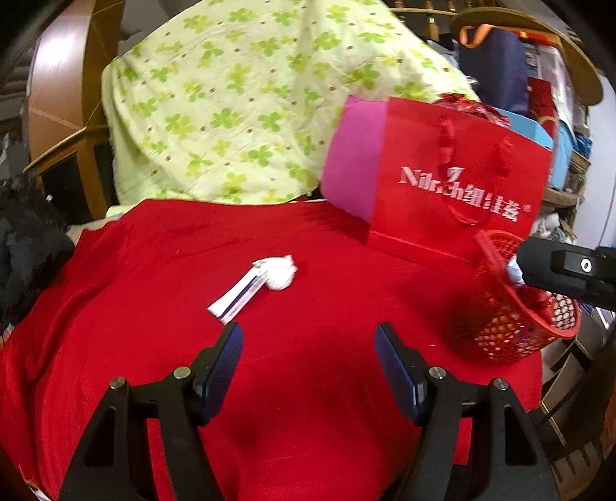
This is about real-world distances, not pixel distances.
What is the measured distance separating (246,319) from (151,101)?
3.183ft

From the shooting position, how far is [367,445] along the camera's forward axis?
0.198 m

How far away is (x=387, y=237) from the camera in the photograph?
1.580 feet

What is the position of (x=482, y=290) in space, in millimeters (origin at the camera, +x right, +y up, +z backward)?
(260, -40, -279)

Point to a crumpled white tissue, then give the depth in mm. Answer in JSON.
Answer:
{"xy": [280, 272], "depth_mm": 400}

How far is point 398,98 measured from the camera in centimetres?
33.4

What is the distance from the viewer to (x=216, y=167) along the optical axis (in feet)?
2.644

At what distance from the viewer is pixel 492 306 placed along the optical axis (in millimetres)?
257

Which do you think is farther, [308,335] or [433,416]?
[308,335]

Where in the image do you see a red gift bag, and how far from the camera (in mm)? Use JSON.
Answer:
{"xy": [454, 185], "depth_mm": 366}

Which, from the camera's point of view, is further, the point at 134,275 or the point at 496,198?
the point at 134,275

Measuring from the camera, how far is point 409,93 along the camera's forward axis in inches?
20.43

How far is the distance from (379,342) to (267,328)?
0.263 m

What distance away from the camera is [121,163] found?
720 millimetres

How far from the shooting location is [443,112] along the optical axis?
30.3cm

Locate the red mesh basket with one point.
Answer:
(526, 312)

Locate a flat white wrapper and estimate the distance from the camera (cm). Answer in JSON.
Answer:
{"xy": [237, 295], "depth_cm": 36.3}

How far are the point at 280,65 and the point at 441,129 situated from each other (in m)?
0.815

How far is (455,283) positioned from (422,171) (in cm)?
23.4

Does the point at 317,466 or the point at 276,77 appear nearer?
the point at 317,466

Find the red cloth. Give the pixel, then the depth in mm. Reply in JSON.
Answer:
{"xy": [154, 347], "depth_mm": 300}

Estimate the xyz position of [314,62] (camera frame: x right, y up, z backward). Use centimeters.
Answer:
(2.5, 72.8, -62.5)
